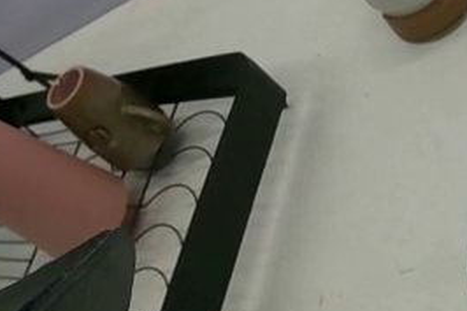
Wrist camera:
Q1. For grasp planning: is the width of the brown cup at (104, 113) less than 1 inch?
A1. No.

Q2. Does the brown cup need to move down or up in the image so that it reaches the salmon-pink tumbler?
A2. down

Q3. Should the salmon-pink tumbler be moved right or left so that it lands in the horizontal middle of the photo?
A3. right

